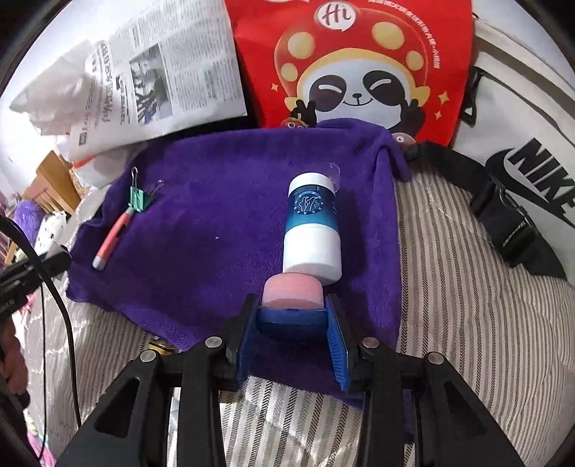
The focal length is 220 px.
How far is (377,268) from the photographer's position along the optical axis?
4.77 inches

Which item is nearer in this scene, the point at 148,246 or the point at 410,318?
the point at 410,318

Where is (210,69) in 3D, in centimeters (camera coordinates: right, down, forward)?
(-8.5, -18.3, 16.6)

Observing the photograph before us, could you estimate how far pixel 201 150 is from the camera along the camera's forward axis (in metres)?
0.24

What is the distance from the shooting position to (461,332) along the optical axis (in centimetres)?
11.2

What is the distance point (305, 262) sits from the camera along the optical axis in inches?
4.80

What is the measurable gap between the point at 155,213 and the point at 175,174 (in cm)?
6.3

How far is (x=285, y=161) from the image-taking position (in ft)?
0.71

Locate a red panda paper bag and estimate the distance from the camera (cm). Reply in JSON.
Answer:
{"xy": [359, 64], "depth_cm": 14.3}

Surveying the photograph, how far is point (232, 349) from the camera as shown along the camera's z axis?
7.1cm

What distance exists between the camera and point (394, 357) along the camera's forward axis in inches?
2.53

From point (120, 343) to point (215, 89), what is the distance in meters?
0.27

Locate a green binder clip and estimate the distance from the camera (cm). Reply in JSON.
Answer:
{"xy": [139, 199], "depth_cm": 21.9}

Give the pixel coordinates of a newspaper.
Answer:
[161, 72]

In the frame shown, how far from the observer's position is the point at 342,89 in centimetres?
16.9

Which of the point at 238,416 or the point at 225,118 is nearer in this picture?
the point at 238,416

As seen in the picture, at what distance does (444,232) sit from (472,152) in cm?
10.8

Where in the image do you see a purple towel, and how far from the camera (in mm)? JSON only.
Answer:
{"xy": [223, 200], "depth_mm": 206}

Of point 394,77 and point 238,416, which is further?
point 394,77

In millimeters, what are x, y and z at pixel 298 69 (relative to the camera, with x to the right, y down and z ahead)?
(6, -166, 162)

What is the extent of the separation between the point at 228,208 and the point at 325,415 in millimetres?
184

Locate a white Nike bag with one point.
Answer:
(520,143)
